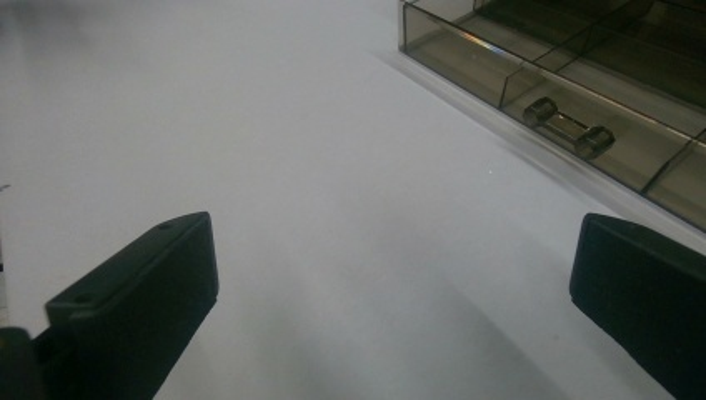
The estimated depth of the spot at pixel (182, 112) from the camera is 20 cm.
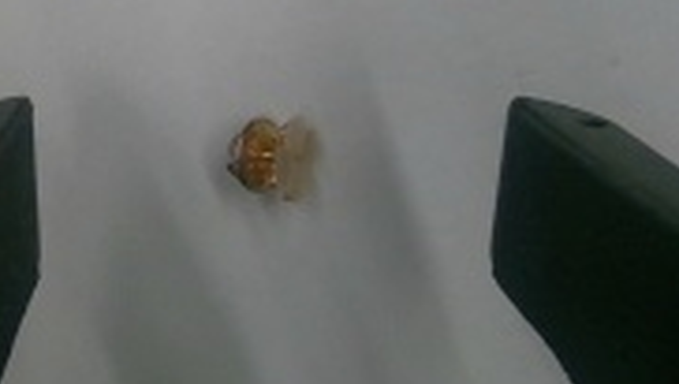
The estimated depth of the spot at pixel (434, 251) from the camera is 13 cm.
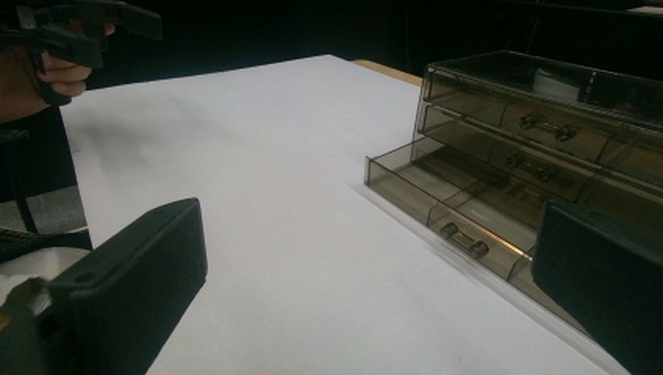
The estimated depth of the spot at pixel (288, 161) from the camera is 36 cm.
